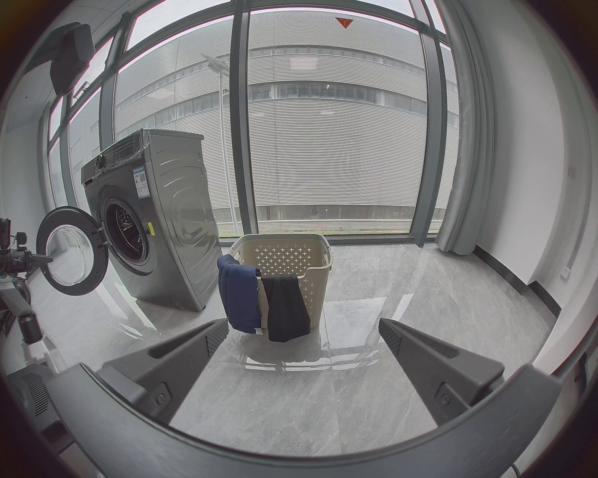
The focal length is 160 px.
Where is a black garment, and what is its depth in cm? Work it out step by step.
Location: (285, 304)
Edges: (268, 310), (306, 305)
Size in pixels = sqrt((306 - 268)^2 + (310 - 305)^2) = 38 px
Actual size ≈ 12.9 cm
Depth = focal length * actual size / size in pixels = 160 * 12.9 / 38 = 54.3 cm
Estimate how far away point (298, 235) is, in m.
0.72
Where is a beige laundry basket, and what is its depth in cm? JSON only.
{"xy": [321, 257], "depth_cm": 70.7}
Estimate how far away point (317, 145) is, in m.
1.07
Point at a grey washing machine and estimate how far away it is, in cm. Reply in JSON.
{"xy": [180, 205], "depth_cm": 58.6}
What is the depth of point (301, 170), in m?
1.16
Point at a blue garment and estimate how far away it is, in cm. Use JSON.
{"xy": [242, 295], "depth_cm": 48.9}
